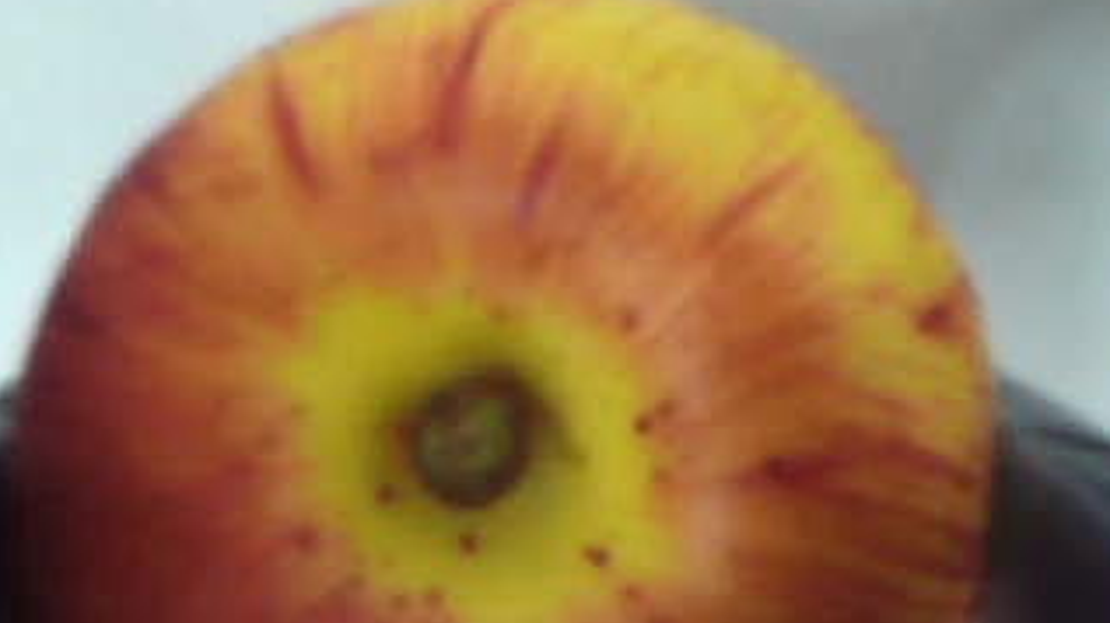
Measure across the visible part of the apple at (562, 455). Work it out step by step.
Real span ≈ 6.4 cm
Endpoints: (12, 455), (989, 455)
Span in the image = 989 - 12 = 977 px
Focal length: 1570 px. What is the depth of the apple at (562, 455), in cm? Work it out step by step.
Distance = focal length · real span / span in the image = 1570 · 6.4 / 977 = 10.3 cm
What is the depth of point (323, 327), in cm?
10.0
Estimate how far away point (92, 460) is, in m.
0.102
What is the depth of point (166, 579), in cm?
9.9
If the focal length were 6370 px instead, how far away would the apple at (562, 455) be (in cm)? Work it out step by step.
Distance = focal length · real span / span in the image = 6370 · 6.4 / 977 = 41.7 cm
